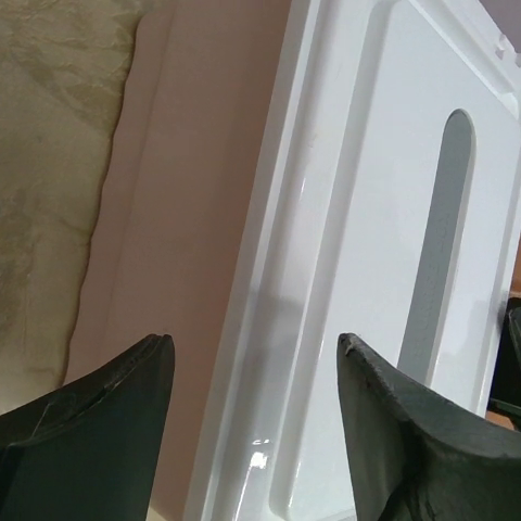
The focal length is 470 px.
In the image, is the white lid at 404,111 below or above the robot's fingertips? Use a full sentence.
The white lid at 404,111 appears above the robot's fingertips in the image.
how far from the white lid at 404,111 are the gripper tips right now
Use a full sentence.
The white lid at 404,111 sits 0.119 m from the gripper's fingertips.
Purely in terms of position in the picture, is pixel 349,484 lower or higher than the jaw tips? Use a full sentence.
In the picture, pixel 349,484 appears lower than the jaw tips.
